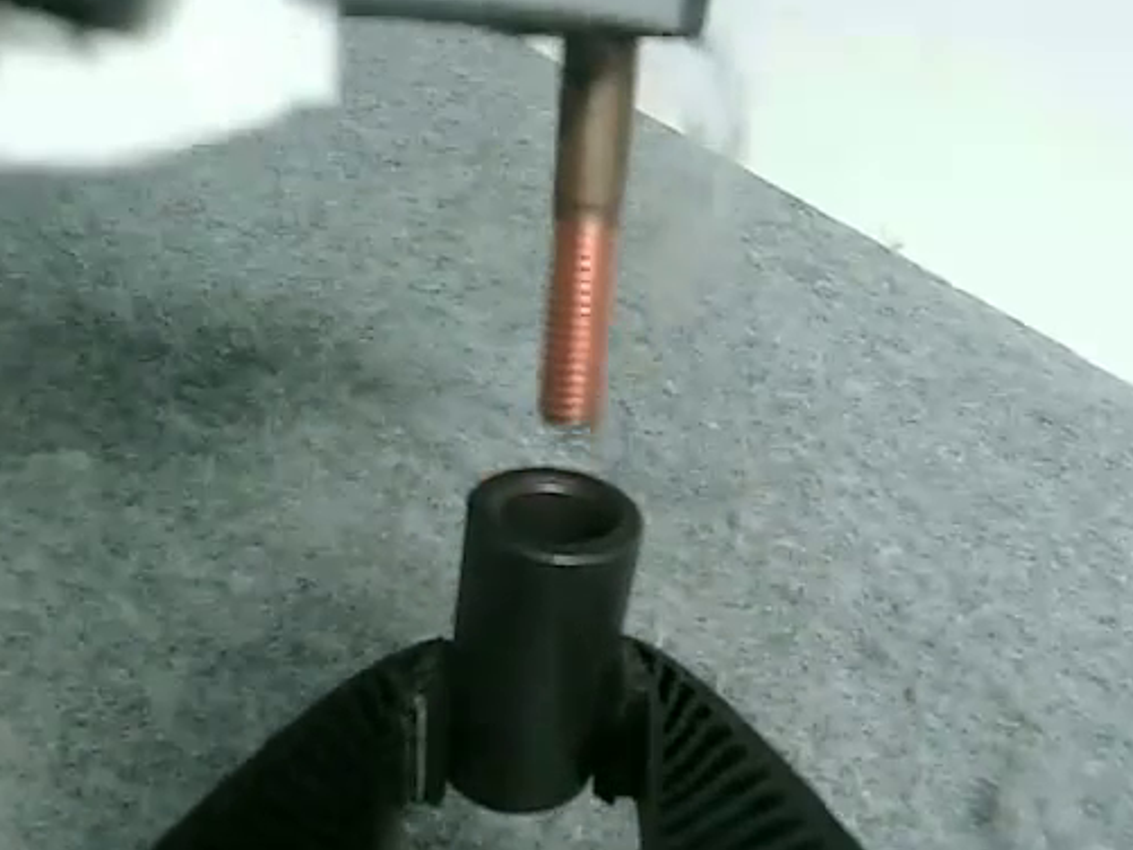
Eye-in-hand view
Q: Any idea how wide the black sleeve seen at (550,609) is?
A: 0.8 in
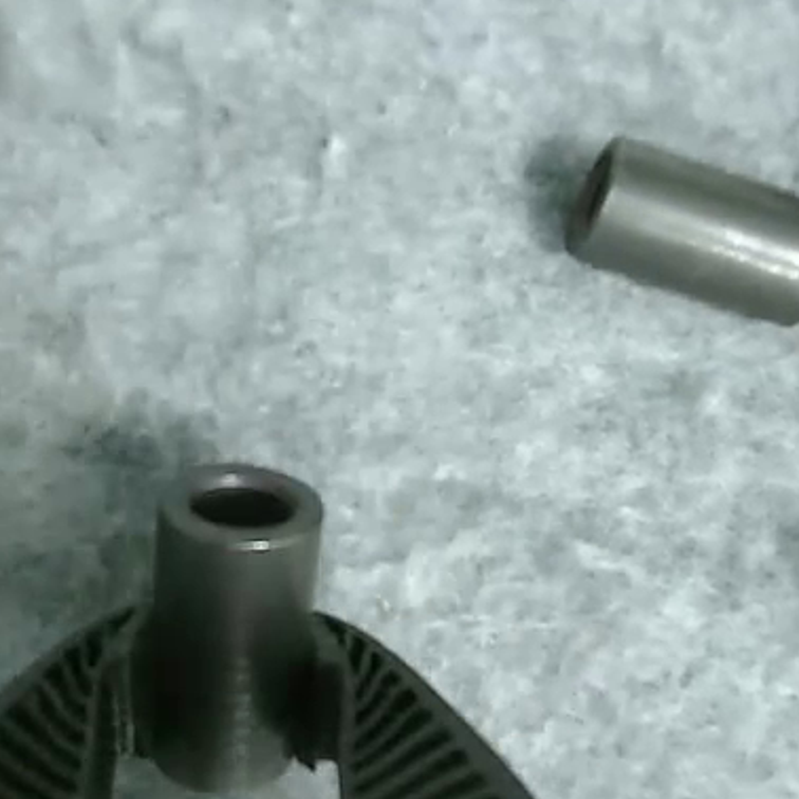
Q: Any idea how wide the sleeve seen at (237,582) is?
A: 0.8 in
